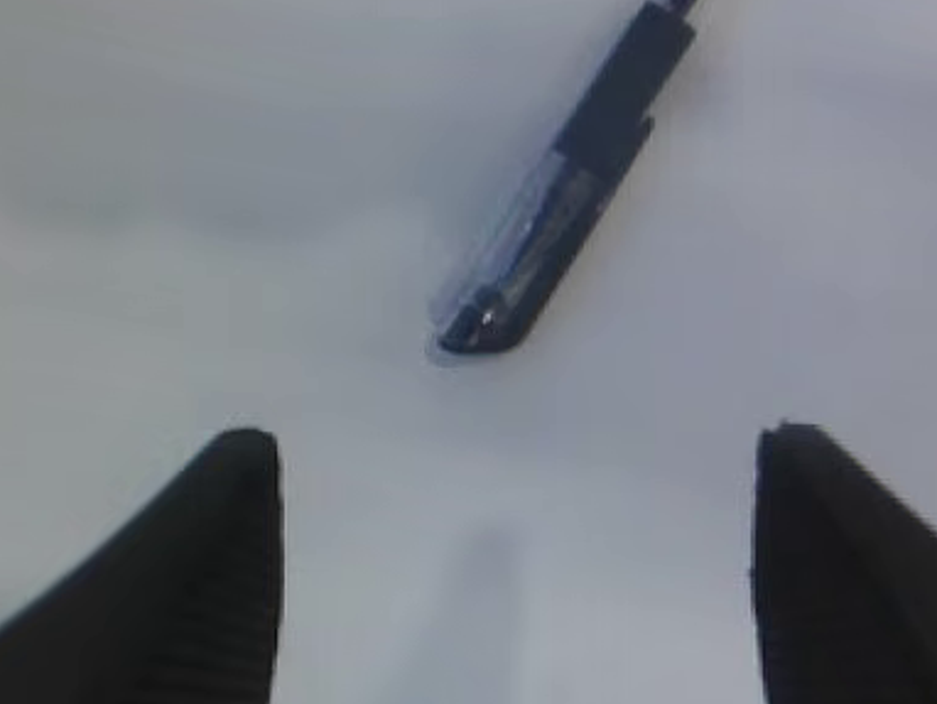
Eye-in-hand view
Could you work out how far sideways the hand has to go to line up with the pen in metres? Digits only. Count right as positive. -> 0.007
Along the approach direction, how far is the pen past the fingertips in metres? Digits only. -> 0.088
